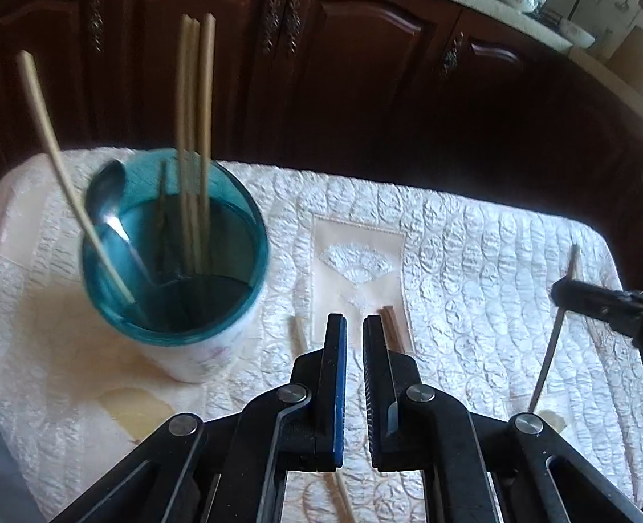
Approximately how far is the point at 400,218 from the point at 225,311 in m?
0.23

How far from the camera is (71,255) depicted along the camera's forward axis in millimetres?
278

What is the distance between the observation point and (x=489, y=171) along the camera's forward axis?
3.507 feet

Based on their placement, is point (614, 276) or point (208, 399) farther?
point (614, 276)

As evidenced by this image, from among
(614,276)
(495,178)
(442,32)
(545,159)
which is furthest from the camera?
(495,178)

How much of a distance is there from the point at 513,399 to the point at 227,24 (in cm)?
80.9

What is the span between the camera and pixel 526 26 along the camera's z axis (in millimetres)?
631

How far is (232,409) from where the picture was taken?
10.12 inches

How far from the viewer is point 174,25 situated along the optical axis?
57.0 centimetres

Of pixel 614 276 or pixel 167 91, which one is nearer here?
pixel 614 276

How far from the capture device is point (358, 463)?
0.25m

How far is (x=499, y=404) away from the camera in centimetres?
30.0

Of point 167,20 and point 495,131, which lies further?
point 495,131

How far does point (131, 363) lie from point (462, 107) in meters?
0.96

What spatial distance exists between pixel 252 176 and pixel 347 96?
22.26 inches

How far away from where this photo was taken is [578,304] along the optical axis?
171mm

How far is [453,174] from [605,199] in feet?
1.66

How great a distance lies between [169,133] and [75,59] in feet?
1.07

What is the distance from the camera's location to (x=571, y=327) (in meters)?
0.38

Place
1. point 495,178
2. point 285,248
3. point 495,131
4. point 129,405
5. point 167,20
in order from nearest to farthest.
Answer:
1. point 129,405
2. point 285,248
3. point 167,20
4. point 495,131
5. point 495,178

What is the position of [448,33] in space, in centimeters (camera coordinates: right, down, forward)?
(29.6, -54.3, 67.2)

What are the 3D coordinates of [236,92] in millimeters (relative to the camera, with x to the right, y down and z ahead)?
(-206, -389, 739)

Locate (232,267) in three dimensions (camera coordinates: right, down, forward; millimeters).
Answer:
(-61, 5, 238)
